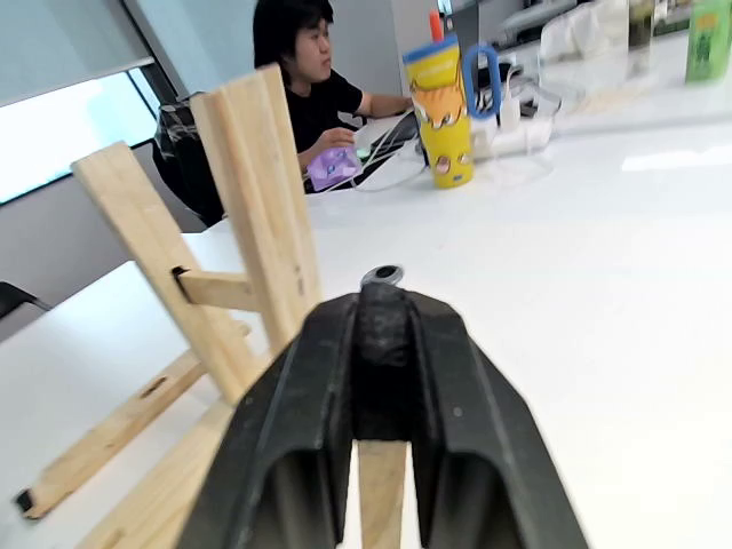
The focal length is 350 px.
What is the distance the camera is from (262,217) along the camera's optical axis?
158 mm

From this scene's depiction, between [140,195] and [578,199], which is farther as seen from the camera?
[578,199]

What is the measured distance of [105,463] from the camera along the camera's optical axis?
32.2cm

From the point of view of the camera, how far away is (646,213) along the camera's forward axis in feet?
1.229

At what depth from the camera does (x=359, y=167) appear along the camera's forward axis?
840 mm

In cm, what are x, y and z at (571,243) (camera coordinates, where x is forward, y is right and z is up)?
(37.6, 21.6, 5.2)

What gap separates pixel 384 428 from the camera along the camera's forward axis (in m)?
0.078

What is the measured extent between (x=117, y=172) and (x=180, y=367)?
0.222m

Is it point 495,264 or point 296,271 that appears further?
point 495,264

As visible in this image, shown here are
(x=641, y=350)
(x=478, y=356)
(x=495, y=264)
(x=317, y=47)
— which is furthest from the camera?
(x=317, y=47)

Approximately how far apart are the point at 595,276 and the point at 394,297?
12.32 inches

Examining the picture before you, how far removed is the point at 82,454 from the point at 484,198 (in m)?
0.565

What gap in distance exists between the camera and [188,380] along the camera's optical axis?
14.77 inches

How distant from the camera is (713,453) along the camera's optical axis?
0.186 meters

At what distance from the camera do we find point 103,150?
9.21 inches

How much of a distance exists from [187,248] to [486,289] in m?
0.278

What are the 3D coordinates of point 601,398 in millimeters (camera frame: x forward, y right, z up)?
(231, 152, -71)

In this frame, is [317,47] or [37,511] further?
[317,47]

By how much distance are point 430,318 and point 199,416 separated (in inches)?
13.19

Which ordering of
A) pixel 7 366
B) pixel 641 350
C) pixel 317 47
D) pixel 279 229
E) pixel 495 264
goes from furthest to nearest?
pixel 317 47 → pixel 7 366 → pixel 495 264 → pixel 641 350 → pixel 279 229

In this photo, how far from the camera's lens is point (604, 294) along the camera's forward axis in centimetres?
30.2

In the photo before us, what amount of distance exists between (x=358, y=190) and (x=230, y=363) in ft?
1.823

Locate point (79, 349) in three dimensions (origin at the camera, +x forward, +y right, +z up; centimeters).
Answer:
(54.0, -45.4, -9.0)
